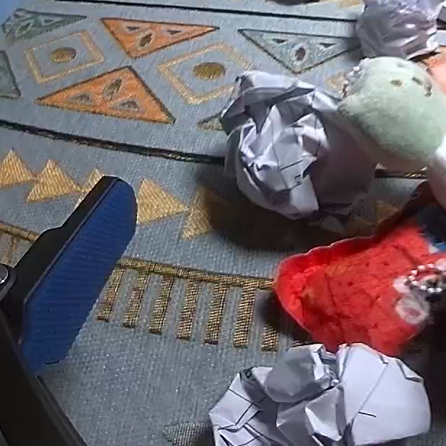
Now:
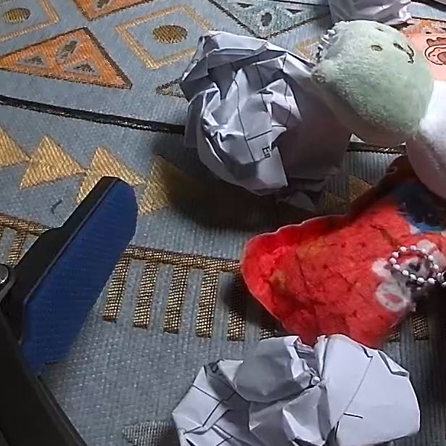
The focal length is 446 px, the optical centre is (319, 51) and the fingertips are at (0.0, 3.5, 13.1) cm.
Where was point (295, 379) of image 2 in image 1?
[317, 381]
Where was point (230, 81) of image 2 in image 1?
[264, 116]
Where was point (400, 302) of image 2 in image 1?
[419, 315]
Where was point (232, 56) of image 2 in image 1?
[266, 94]
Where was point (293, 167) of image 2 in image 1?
[323, 193]
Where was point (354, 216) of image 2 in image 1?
[380, 237]
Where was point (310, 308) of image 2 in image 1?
[337, 321]
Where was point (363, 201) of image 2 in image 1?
[389, 224]
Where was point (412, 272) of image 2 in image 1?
[430, 287]
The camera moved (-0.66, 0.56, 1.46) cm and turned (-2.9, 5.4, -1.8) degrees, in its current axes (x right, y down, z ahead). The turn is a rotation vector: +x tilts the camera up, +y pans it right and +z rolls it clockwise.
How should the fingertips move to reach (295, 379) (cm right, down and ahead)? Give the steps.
In image 1: (317, 381)
Lens distortion: too large to triangulate
Depth: about 8.0 cm
Right of the camera: about -0.5 cm
Down from the camera: about 7.4 cm
From the fingertips = (right, down, depth) - fingertips = (-0.5, 7.4, 8.0) - (0.0, 3.5, 13.1) = (-0.5, 3.9, -5.1) cm
Between the fingers? no
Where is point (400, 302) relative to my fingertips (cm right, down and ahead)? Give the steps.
In image 1: (419, 315)
Lens distortion: too large to triangulate
Depth: about 11.9 cm
Right of the camera: about 2.5 cm
Down from the camera: about 7.7 cm
From the fingertips = (right, down, depth) - fingertips = (2.5, 7.7, 11.9) - (0.0, 3.5, 13.1) = (2.5, 4.2, -1.2) cm
Between the fingers? no
